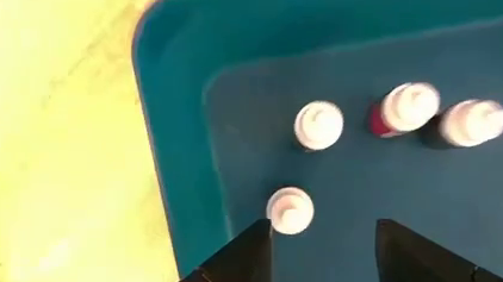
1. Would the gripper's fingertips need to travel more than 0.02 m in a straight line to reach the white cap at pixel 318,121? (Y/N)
Y
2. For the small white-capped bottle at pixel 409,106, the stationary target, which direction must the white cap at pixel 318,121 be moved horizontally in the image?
right
